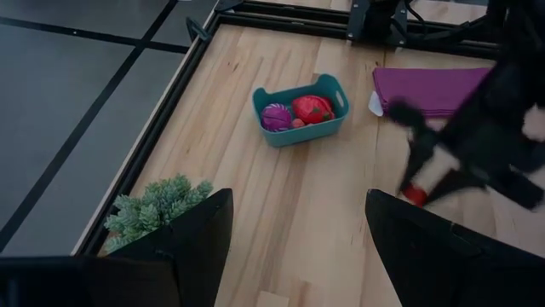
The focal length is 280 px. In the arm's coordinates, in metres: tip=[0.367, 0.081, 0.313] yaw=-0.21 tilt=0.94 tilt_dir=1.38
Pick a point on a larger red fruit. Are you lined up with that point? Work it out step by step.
Larger red fruit: at (312, 109)
Spot straight below the gripper: (291, 300)
Offset right in the picture ≈ 0.046 m
Offset up in the picture ≈ 0.284 m
Picture right, in the arm's axes = (cos(yaw), sin(yaw)) = (cos(-0.21), sin(-0.21)) = (0.978, -0.208)
Picture up, in the arm's axes = (-sin(yaw), cos(yaw)) = (0.208, 0.978)
Move = offset right * picture right + offset up * picture up = 0.046 * (0.978, -0.208) + 0.284 * (0.208, 0.978) = (0.104, 0.268) m
New position = tip + move = (0.367, 0.081) + (0.104, 0.268) = (0.471, 0.349) m
Distance to move = sqrt(0.104^2 + 0.268^2) = 0.287 m
Lined up (within 0.02 m)? 0.287 >= 0.02, so no
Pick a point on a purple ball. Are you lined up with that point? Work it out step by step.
Purple ball: at (275, 114)
Spot straight below the gripper: (291, 300)
Offset right in the picture ≈ -0.018 m
Offset up in the picture ≈ 0.272 m
Picture right, in the arm's axes = (cos(yaw), sin(yaw)) = (cos(-0.21), sin(-0.21)) = (0.978, -0.208)
Picture up, in the arm's axes = (-sin(yaw), cos(yaw)) = (0.208, 0.978)
Move = offset right * picture right + offset up * picture up = -0.018 * (0.978, -0.208) + 0.272 * (0.208, 0.978) = (0.039, 0.270) m
New position = tip + move = (0.367, 0.081) + (0.039, 0.270) = (0.406, 0.351) m
Distance to move = sqrt(0.039^2 + 0.270^2) = 0.273 m
Lined up (within 0.02 m)? 0.273 >= 0.02, so no
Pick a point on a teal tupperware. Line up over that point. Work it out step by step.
Teal tupperware: at (326, 88)
Spot straight below the gripper: (291, 300)
Offset right in the picture ≈ 0.075 m
Offset up in the picture ≈ 0.334 m
Picture right, in the arm's axes = (cos(yaw), sin(yaw)) = (cos(-0.21), sin(-0.21)) = (0.978, -0.208)
Picture up, in the arm's axes = (-sin(yaw), cos(yaw)) = (0.208, 0.978)
Move = offset right * picture right + offset up * picture up = 0.075 * (0.978, -0.208) + 0.334 * (0.208, 0.978) = (0.143, 0.311) m
New position = tip + move = (0.367, 0.081) + (0.143, 0.311) = (0.510, 0.392) m
Distance to move = sqrt(0.143^2 + 0.311^2) = 0.342 m
Lined up before the move (within 0.02 m)? 0.342 >= 0.02, so no
